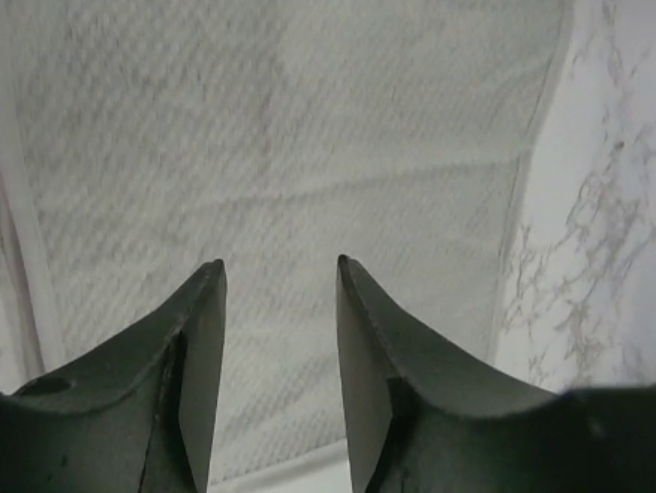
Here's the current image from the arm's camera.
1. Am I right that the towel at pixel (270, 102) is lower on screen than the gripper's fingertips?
no
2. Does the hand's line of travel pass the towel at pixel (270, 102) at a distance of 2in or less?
yes
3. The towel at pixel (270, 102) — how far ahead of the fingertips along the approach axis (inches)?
3.6
